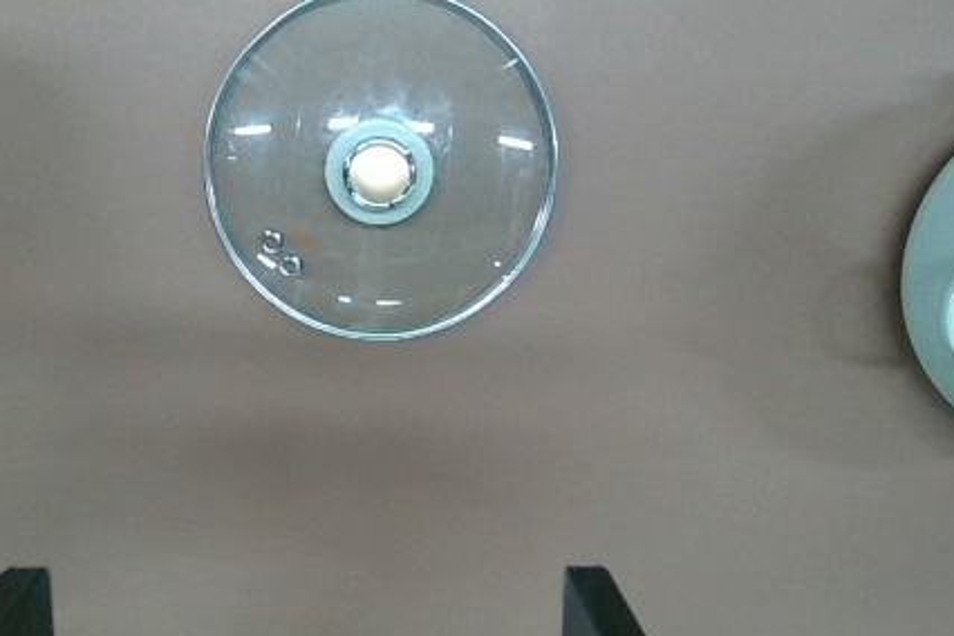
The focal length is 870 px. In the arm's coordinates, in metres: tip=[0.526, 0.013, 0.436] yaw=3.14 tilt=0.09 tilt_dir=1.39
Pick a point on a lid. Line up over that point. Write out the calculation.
Lid: at (381, 157)
Where the gripper would land: (360, 236)
Offset right in the picture ~ 0.016 m
Offset up in the picture ~ 0.055 m
Picture right, in the arm's axes = (cos(yaw), sin(yaw)) = (cos(3.14), sin(3.14)) = (-1.000, 0.002)
Picture up, in the arm's axes = (-sin(yaw), cos(yaw)) = (-0.002, -1.000)
Move = offset right * picture right + offset up * picture up = 0.016 * (-1.000, 0.002) + 0.055 * (-0.002, -1.000) = (-0.016, -0.055) m
Target = tip + move = (0.526, 0.013) + (-0.016, -0.055) = (0.510, -0.042) m
Distance to move = sqrt((-0.016)**2 + (-0.055)**2) = 0.057 m
Lined up already (within 0.02 m)? 0.057 >= 0.02, so no
